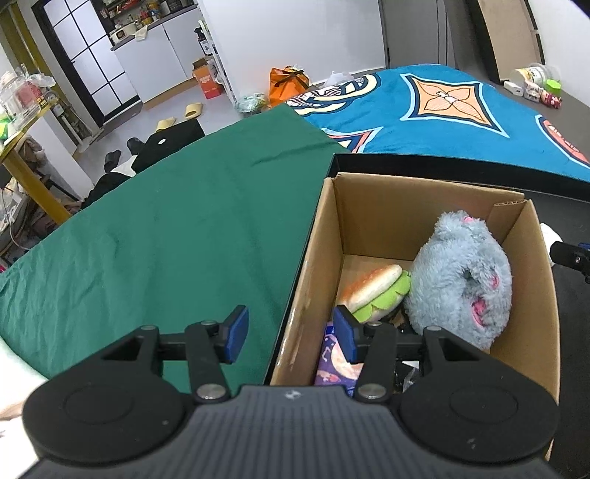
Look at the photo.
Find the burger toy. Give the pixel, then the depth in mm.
column 376, row 290, 170 mm
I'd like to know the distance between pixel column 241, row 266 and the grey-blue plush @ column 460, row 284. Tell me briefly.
About 220 mm apart.
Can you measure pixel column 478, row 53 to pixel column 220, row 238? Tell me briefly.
Around 762 mm.
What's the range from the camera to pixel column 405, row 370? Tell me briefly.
Maybe 155 mm.
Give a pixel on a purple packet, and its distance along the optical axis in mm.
column 337, row 364, 172 mm
